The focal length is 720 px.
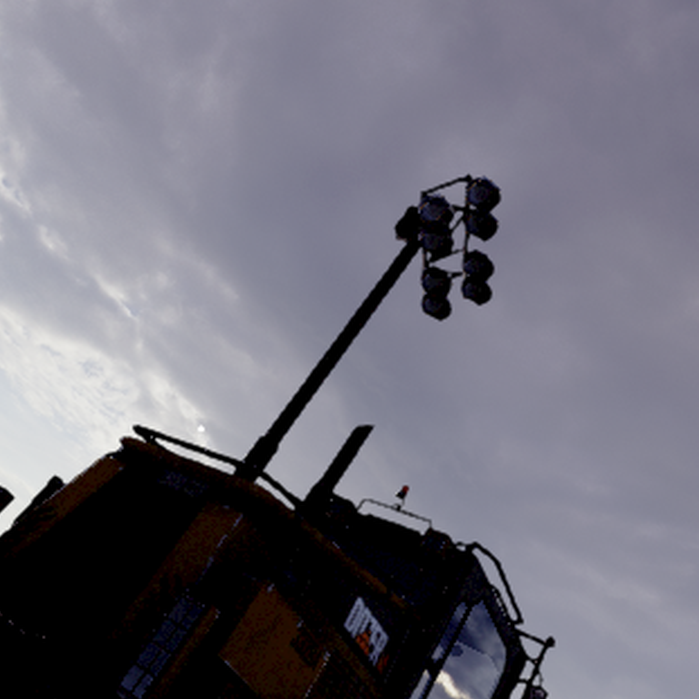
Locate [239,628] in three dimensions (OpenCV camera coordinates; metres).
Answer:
(-0.53, 1.31, 3.32)

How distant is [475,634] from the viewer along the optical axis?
276 inches

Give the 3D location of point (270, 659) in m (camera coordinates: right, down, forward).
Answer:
(-0.41, 1.55, 3.55)

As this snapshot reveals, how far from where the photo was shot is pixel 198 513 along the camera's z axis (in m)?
3.80

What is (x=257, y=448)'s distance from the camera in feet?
34.8

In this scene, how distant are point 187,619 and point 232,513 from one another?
0.70 metres

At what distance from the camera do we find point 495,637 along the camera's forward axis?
6754 mm

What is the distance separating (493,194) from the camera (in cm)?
1231

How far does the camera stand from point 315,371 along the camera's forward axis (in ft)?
37.6

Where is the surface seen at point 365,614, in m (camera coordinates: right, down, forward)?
(0.09, 1.81, 4.89)

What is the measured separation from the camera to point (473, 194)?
1237 cm

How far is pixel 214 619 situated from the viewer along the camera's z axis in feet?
10.2

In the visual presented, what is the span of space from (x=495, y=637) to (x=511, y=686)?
442mm

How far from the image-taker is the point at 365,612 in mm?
4891
